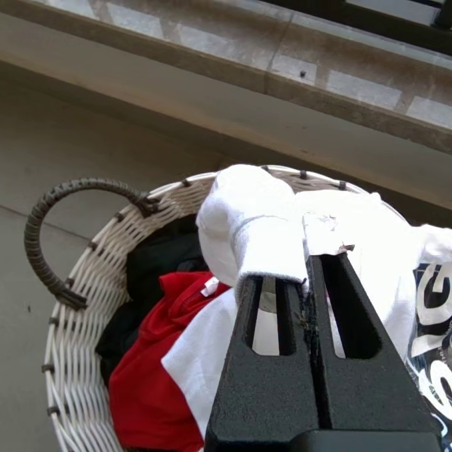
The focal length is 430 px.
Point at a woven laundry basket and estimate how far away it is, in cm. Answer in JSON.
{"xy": [88, 294], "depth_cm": 43.0}
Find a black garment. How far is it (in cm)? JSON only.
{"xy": [166, 254], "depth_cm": 44.2}
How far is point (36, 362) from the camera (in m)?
0.70
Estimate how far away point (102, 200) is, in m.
0.79
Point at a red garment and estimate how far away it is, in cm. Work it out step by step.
Position in the image: (151, 413)
Edge pixels: (150, 448), (179, 272)
Size in pixels = √((179 − 150)² + (448 − 272)²) = 178 px
True size ≈ 16.7 cm
Depth = focal length × true size ÷ size in pixels = 430 × 16.7 ÷ 178 = 40.3 cm
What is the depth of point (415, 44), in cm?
51.9
